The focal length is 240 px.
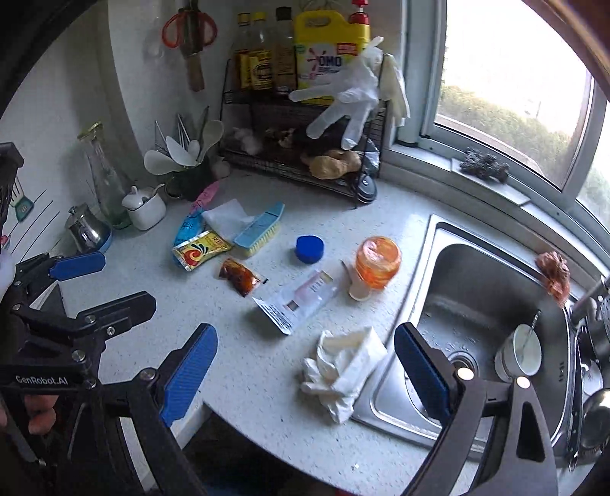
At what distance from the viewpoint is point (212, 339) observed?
10.0cm

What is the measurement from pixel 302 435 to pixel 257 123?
2.300 ft

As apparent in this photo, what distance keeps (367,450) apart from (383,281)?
221 mm

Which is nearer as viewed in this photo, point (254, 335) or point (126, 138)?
point (254, 335)

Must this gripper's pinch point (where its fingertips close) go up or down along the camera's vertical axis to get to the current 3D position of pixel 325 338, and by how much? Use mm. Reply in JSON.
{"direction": "down", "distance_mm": 56}

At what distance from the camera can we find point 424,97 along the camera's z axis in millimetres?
380

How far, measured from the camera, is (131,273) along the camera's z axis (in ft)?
1.181

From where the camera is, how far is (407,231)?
406 mm

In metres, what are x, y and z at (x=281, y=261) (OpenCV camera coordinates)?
(-0.041, 0.003, 0.368)

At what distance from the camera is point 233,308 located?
0.316 meters

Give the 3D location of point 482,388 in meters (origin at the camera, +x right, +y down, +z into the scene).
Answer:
(0.061, 0.044, 0.055)

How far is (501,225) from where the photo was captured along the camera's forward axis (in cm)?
39.6

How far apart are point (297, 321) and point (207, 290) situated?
15.0 cm

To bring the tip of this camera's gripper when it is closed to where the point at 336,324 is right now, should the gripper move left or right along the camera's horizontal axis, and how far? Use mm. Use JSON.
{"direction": "right", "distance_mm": 37}

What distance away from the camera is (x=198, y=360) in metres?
0.084

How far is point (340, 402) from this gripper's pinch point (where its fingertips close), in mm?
143

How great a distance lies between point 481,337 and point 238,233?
2.000 feet

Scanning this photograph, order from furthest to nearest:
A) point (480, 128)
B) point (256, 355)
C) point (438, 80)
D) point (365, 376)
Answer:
1. point (480, 128)
2. point (438, 80)
3. point (256, 355)
4. point (365, 376)

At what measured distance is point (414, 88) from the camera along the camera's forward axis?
36.9 centimetres

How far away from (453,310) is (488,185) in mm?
311

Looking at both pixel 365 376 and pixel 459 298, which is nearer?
pixel 365 376

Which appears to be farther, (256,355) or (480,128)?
(480,128)

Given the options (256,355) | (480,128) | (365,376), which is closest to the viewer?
(365,376)

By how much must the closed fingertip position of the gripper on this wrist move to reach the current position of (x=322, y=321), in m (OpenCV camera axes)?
(0.019, 0.044, 0.173)

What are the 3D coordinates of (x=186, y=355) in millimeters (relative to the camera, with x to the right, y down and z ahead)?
(-48, 37, 78)

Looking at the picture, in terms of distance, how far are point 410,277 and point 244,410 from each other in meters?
0.302

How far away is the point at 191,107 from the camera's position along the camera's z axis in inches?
16.35
